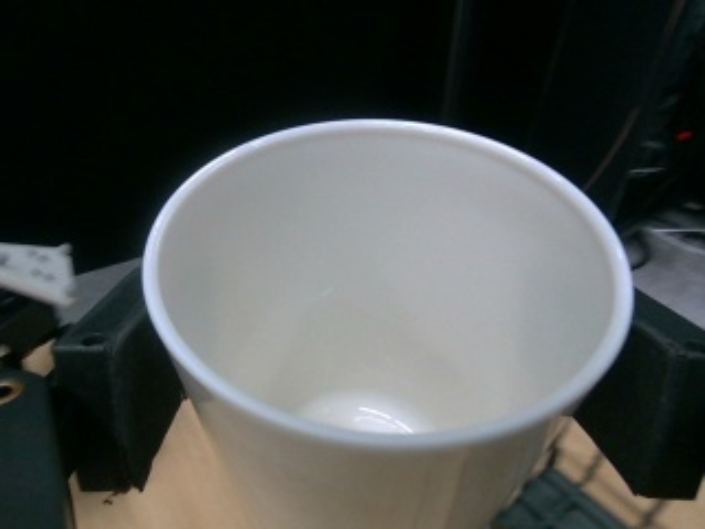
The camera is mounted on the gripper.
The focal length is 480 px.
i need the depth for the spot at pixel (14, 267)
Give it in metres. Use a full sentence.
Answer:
The distance between the camera and the spot at pixel (14, 267) comes out to 0.24 metres.
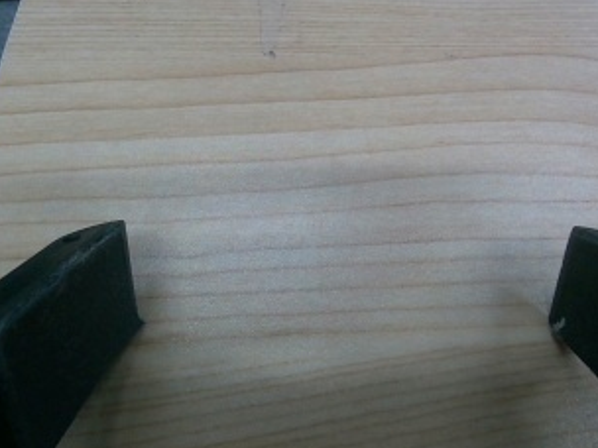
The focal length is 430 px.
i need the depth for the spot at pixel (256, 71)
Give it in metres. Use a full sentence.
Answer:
The distance between the camera and the spot at pixel (256, 71) comes out to 0.14 metres.
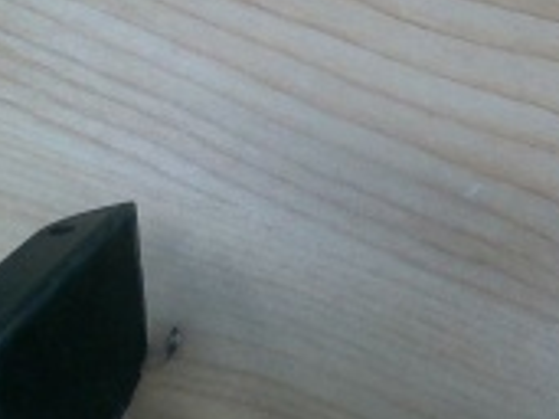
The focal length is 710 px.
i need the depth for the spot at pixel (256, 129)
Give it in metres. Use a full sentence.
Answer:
The distance between the camera and the spot at pixel (256, 129) comes out to 0.12 metres.
